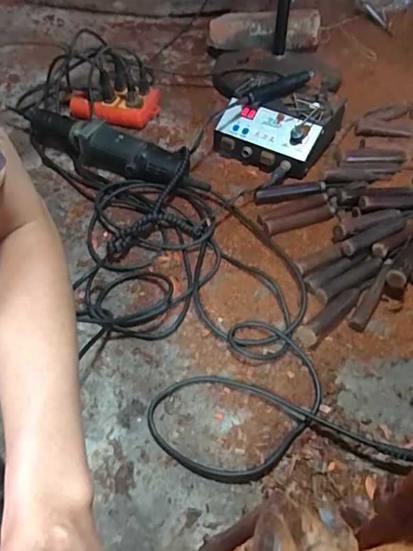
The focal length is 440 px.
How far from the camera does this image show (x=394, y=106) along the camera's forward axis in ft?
2.934

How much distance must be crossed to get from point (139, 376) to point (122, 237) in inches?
8.46

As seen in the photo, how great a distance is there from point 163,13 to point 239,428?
1198mm

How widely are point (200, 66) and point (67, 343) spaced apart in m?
0.934

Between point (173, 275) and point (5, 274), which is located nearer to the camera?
point (5, 274)

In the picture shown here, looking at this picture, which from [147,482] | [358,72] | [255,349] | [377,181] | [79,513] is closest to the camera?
[79,513]

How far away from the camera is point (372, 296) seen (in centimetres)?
62.3

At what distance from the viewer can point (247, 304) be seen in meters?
0.621

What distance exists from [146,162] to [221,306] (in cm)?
29.7

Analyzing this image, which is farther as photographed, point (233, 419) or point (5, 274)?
point (233, 419)

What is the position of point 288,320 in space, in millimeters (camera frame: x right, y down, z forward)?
(111, 60, 608)

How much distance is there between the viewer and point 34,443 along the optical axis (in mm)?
287

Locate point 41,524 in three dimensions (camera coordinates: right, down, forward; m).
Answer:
(-0.098, 0.148, 0.262)

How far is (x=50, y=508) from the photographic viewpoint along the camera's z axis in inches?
10.71

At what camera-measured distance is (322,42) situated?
3.639ft

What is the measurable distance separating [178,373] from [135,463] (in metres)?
0.115

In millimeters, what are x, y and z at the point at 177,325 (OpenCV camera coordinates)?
(-40, 68, 599)

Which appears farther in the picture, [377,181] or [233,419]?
[377,181]

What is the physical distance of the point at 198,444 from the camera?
506 millimetres

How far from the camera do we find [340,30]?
1.124 metres

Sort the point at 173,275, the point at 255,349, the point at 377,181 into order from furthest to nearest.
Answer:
1. the point at 377,181
2. the point at 173,275
3. the point at 255,349

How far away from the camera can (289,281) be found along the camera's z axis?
2.098 ft

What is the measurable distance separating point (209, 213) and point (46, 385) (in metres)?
0.474
